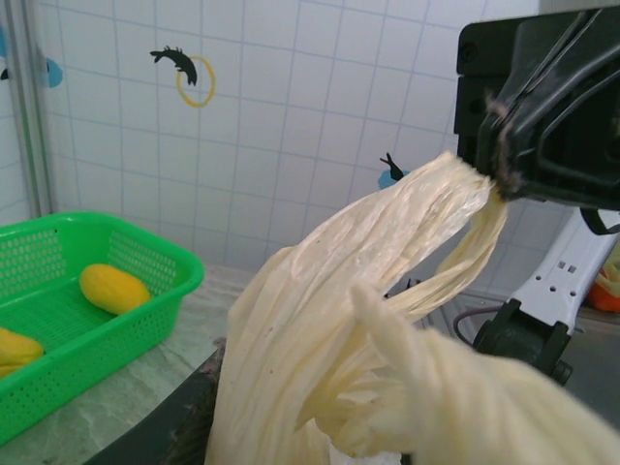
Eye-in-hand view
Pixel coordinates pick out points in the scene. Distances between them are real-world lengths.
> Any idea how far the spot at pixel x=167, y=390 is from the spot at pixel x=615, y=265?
84.2 centimeters.
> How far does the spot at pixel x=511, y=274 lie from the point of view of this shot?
73.3 centimeters.
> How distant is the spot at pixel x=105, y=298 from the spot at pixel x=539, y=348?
50.4 centimeters.
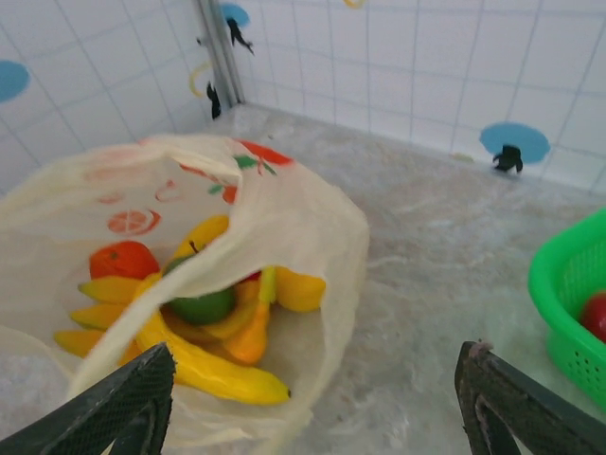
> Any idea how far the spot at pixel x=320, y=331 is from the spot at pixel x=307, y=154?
32.9 centimeters.
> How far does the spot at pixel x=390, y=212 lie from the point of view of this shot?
48.8 centimeters.
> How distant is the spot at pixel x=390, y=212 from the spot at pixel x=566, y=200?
21.8 centimeters.
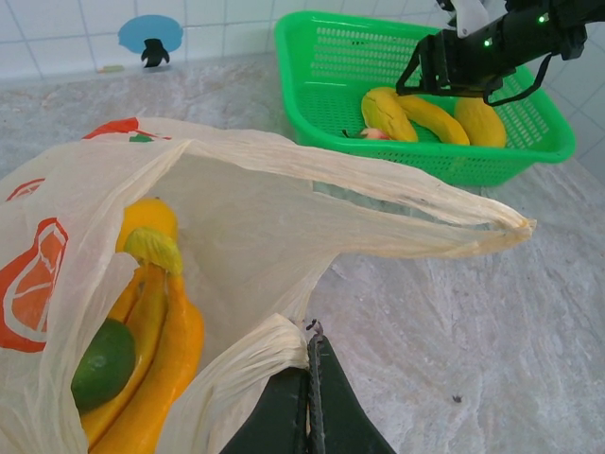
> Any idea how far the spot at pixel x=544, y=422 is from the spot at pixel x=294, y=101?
40.7 centimeters.
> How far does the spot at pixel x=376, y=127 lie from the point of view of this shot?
51.4 centimeters.
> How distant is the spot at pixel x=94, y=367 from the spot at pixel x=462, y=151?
40.0 centimeters.
